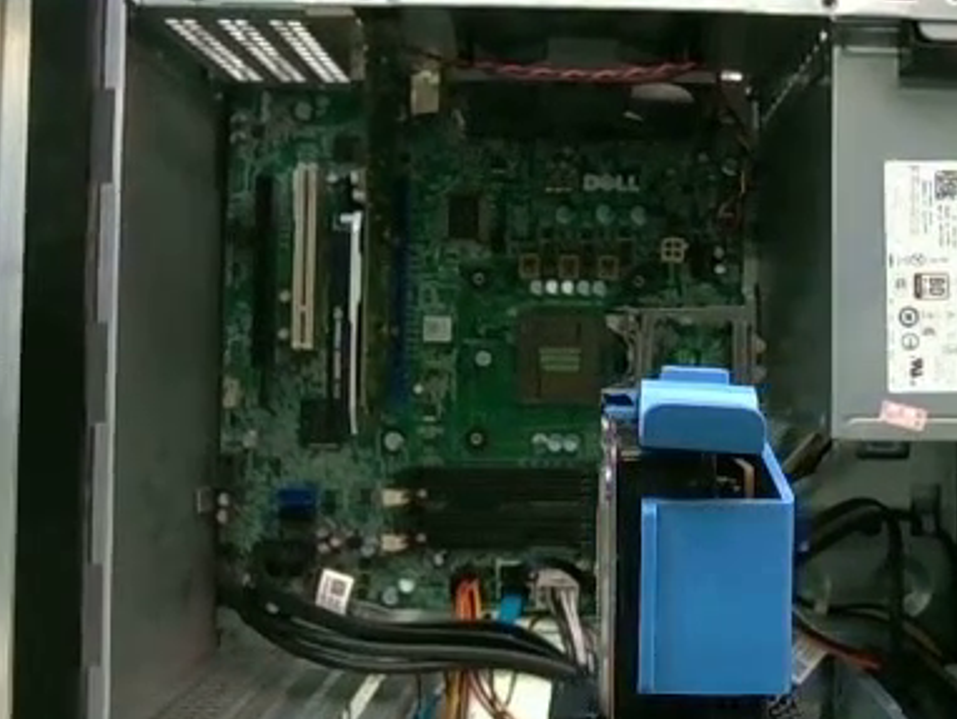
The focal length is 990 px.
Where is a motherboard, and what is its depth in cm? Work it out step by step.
Location: (524, 341)
Endpoints: (226, 332), (755, 349)
Span in pixels = √((755 - 226)² + (349 - 332)²) = 529 px
Physical span ≈ 24.4 cm
Depth = focal length · physical span / span in pixels = 990 · 24.4 / 529 = 45.7 cm
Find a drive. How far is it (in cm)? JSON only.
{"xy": [715, 567], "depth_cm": 12.7}
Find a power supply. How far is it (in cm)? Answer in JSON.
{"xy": [948, 276], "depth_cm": 33.1}
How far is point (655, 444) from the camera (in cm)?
13.3
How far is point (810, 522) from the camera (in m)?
0.45
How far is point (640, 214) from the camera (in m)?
0.46
